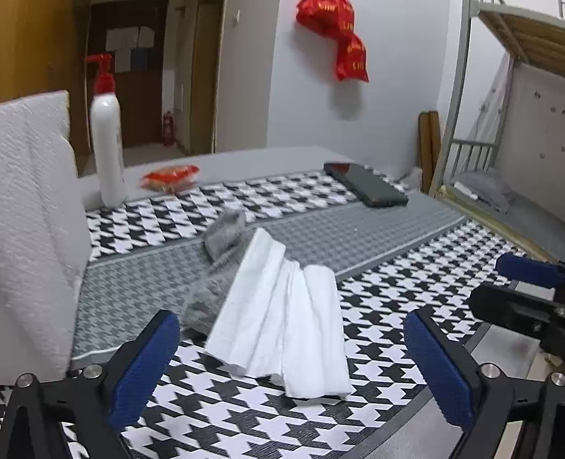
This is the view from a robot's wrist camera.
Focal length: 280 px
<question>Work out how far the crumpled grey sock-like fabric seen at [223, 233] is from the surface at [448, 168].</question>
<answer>About 1.51 metres.</answer>
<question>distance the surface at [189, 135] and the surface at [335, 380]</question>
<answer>About 3.00 metres.</answer>
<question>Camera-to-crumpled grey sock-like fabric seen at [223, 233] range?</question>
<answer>About 0.23 metres.</answer>
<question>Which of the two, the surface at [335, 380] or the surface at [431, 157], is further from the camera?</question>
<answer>The surface at [431, 157].</answer>
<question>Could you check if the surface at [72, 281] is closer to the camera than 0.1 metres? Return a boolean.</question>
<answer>False</answer>
